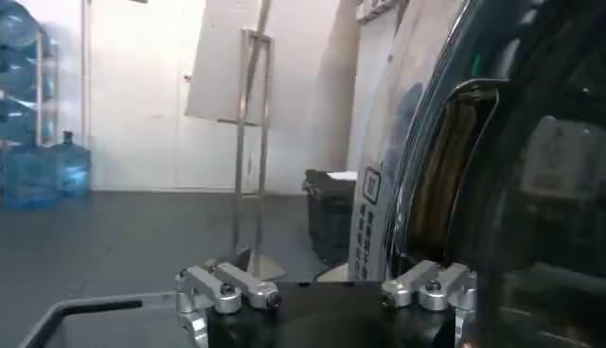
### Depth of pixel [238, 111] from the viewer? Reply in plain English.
From the viewpoint of this photo, pixel [238, 111] is 55.0 inches away.

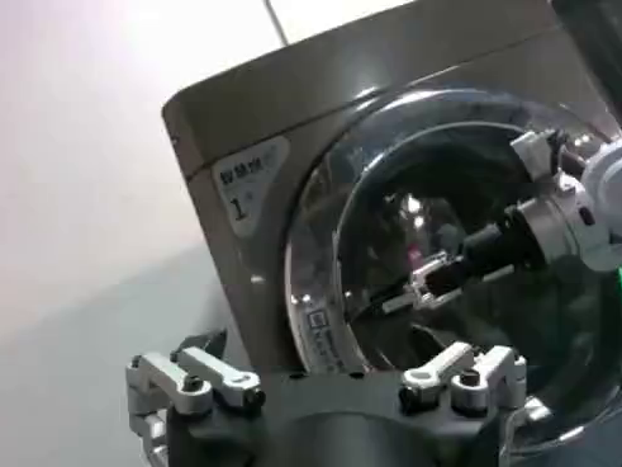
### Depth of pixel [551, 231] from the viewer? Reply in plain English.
From the viewpoint of this photo, pixel [551, 231] is 15.4 inches away.

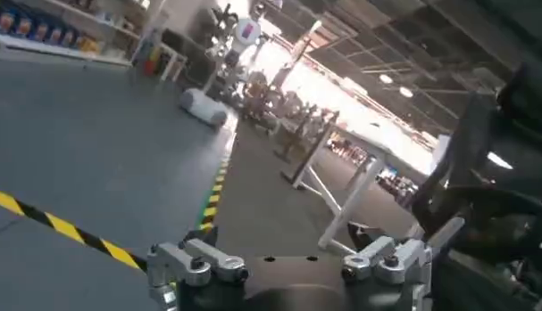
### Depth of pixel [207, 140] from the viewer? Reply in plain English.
From the viewpoint of this photo, pixel [207, 140] is 118.8 inches away.

